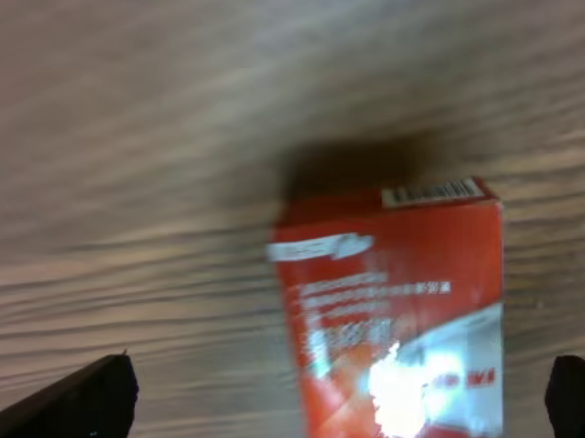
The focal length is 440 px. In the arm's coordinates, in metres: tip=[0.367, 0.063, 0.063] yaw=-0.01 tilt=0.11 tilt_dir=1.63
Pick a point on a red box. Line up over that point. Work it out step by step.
Red box: pixel (385, 254)
Where the gripper would land: (336, 293)
Offset right in the picture ≈ 0.014 m
Offset up in the picture ≈ 0.013 m
Picture right, in the arm's axes = (cos(yaw), sin(yaw)) = (cos(-0.01), sin(-0.01)) = (1.000, -0.010)
Picture up, in the arm's axes = (-sin(yaw), cos(yaw)) = (0.010, 1.000)
Move = offset right * picture right + offset up * picture up = 0.014 * (1.000, -0.010) + 0.013 * (0.010, 1.000) = (0.014, 0.013) m
Target = tip + move = (0.367, 0.063) + (0.014, 0.013) = (0.381, 0.076) m
Distance to move = sqrt(0.014^2 + 0.013^2) = 0.019 m
Already lined up (within 0.02 m)? 0.019 < 0.02, so yes
